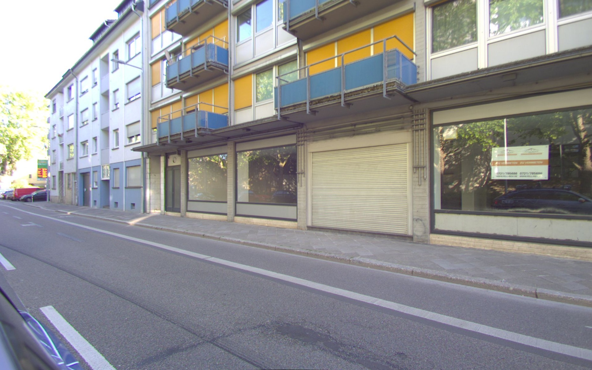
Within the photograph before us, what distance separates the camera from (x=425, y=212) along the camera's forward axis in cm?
782

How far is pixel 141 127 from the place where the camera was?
18.5 metres

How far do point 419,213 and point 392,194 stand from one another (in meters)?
0.90

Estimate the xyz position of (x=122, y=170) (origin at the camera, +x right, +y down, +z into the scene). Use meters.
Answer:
(-11.72, -0.91, 21.35)

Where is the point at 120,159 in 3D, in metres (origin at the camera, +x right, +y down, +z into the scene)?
(-11.97, -1.67, 21.57)

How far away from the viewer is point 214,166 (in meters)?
17.0

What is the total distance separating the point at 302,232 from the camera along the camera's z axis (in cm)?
1007

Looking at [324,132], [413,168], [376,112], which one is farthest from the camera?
[324,132]

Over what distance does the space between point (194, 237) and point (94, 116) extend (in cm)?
2173

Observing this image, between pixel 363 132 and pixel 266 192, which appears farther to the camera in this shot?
pixel 266 192

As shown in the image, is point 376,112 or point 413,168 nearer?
point 413,168

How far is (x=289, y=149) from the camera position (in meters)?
12.1

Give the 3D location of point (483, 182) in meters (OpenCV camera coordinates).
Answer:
(8.48, -0.08, 13.58)

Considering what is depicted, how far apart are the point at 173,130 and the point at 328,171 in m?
7.70

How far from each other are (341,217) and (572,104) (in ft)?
19.3

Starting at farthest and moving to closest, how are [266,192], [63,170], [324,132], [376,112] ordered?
[63,170], [266,192], [324,132], [376,112]

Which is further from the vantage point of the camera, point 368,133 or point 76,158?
point 76,158

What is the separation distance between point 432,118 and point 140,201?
17.4 m

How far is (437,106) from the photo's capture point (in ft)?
25.4

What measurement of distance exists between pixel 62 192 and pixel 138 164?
70.9ft

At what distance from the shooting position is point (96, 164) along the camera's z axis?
25.2 meters

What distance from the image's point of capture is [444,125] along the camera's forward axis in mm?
7676

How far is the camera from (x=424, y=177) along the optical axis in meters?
7.84
